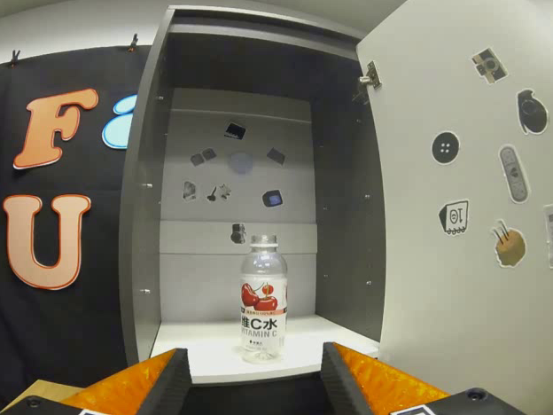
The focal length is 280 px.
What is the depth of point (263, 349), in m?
0.357
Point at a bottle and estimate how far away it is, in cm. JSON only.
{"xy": [262, 268], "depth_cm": 36.9}
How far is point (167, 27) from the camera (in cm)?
33.2
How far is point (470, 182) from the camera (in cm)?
23.8
